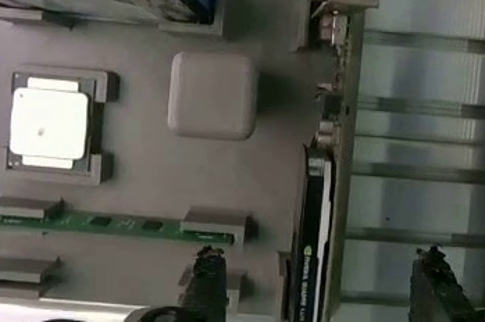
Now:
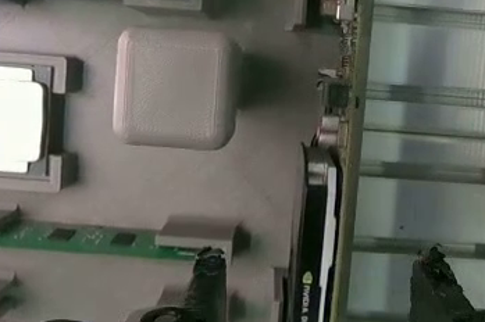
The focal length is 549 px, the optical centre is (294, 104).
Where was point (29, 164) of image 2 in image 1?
[74, 161]
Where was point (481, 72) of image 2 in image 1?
[455, 87]
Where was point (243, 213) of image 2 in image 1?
[253, 205]
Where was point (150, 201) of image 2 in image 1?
[174, 195]
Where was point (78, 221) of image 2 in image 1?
[113, 211]
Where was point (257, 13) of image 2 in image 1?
[266, 36]
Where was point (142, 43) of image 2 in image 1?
[190, 63]
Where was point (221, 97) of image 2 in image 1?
[247, 103]
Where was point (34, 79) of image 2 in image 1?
[80, 90]
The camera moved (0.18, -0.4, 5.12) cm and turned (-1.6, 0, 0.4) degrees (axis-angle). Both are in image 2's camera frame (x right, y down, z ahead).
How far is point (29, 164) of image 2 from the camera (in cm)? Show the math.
In image 1: (74, 161)
Lens distortion: small
With the camera's turn undone = (74, 161) rotated by (1.6, 0, -0.4) degrees = (75, 147)
Parallax in x = 75 - 29 = 46 px
Pixels from centre = 75 - 294 = -219 px
Depth = (focal length * move right - pixels from centre * move ahead) / parallax = (549 * 0.18 - (-219) * 5.12) / 46 = (98.82 - (-1121.28)) / 46 = 1220.1 / 46 = 26.5 cm
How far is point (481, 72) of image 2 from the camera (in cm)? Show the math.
In image 1: (455, 87)
Lens distortion: small
With the camera's turn undone = (455, 87) rotated by (1.6, 0, -0.4) degrees = (455, 71)
Parallax in x = 455 - 481 = -26 px
Pixels from centre = 455 - 294 = 161 px
Depth = (focal length * move right - pixels from centre * move ahead) / parallax = (549 * 0.18 - 161 * 5.12) / (-26) = (98.82 - 824.32) / (-26) = -725.5 / (-26) = 27.9 cm
